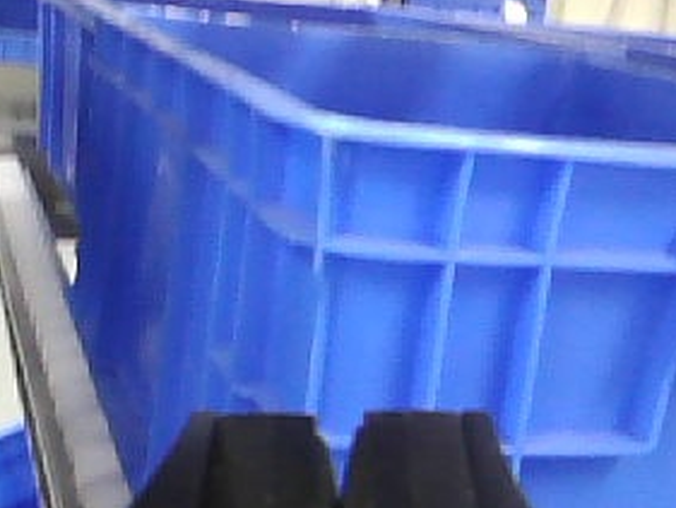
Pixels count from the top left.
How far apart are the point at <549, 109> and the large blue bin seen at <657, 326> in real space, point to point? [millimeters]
465 millimeters
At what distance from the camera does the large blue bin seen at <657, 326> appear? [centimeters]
31.8 centimeters
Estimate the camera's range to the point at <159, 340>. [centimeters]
39.8 centimeters
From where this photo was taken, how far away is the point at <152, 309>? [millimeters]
416 millimeters
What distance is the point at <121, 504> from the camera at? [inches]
16.0 inches
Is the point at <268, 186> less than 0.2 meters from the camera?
no
